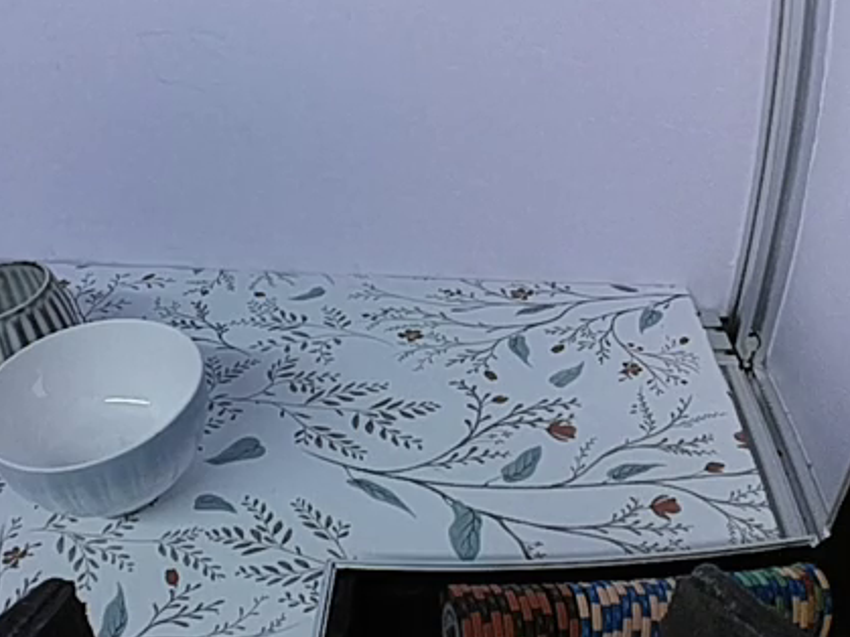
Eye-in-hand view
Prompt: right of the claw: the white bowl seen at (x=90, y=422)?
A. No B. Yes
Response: A.

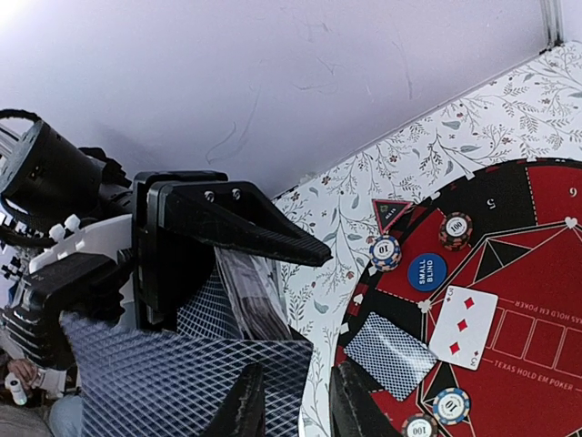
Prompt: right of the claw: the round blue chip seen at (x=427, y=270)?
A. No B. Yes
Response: B.

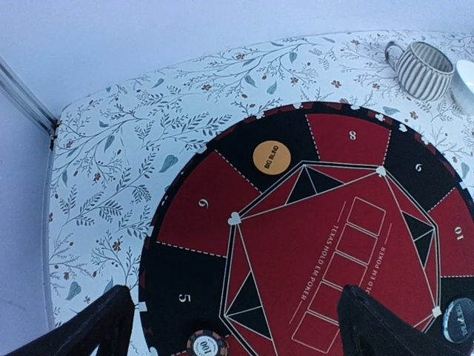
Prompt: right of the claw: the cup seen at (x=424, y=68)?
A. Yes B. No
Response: A.

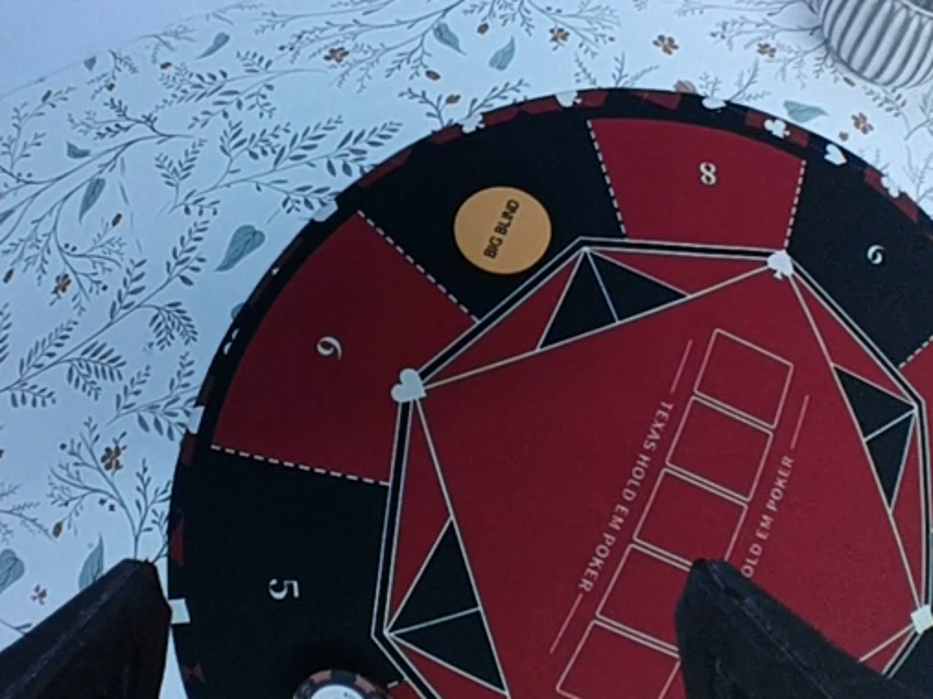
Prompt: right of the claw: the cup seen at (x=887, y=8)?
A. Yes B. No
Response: A.

